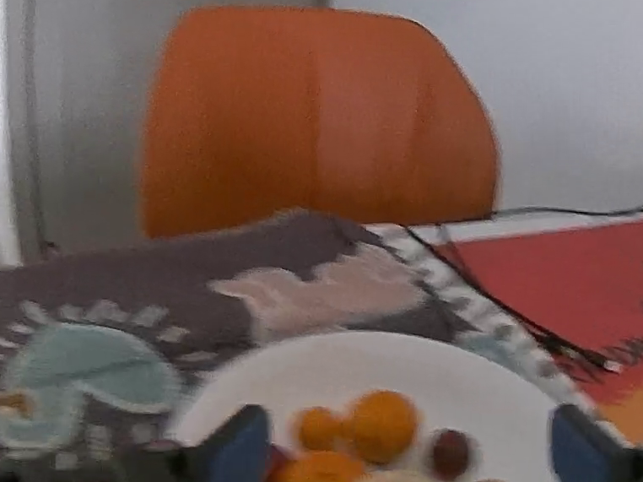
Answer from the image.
The vector from the plate at <455, 387> to the small round orange fruit at <385, 421> has a length of 0.06 metres.
The span of the small round orange fruit at <385, 421> from edge to edge is 0.04 metres.
